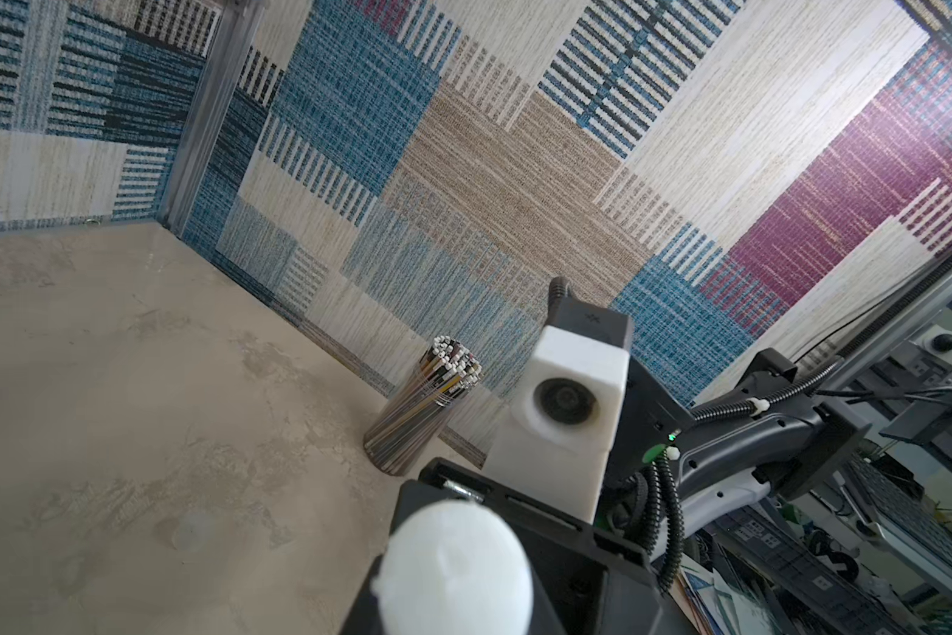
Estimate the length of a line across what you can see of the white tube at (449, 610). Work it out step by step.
Physical span ≈ 2.4 cm
Edges: (380, 614), (531, 606)
Span in pixels = √((531 - 380)² + (614 - 606)²) = 151 px
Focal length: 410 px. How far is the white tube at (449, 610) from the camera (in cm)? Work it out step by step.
Distance = focal length × physical span / span in pixels = 410 × 2.4 / 151 = 6.5 cm
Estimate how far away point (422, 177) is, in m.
0.647
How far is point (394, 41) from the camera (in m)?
0.593
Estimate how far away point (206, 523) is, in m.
0.388
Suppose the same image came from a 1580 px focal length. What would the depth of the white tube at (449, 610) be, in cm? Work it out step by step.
Distance = focal length × physical span / span in pixels = 1580 × 2.4 / 151 = 25.1 cm
